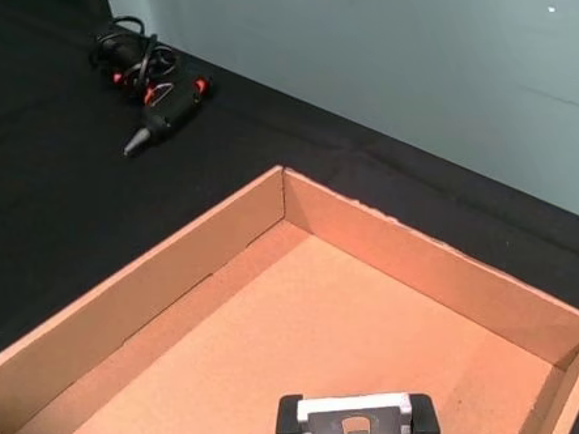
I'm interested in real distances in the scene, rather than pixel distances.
distance between the spot at pixel x=119, y=47 and the spot at pixel x=140, y=303 ... 27.6 centimeters
the spot at pixel x=71, y=387 → the spot at pixel x=558, y=285 length ... 27.4 centimeters
viewer distance to the spot at pixel x=558, y=285 ... 29.9 centimeters
depth to the spot at pixel x=71, y=387 ... 24.7 centimeters
the spot at pixel x=119, y=47 compared to the spot at pixel x=507, y=398, nearer ... the spot at pixel x=507, y=398
depth of the spot at pixel x=140, y=303 ... 26.6 centimeters
real distance the spot at pixel x=110, y=135 to the spot at pixel x=507, y=398 ... 34.7 centimeters
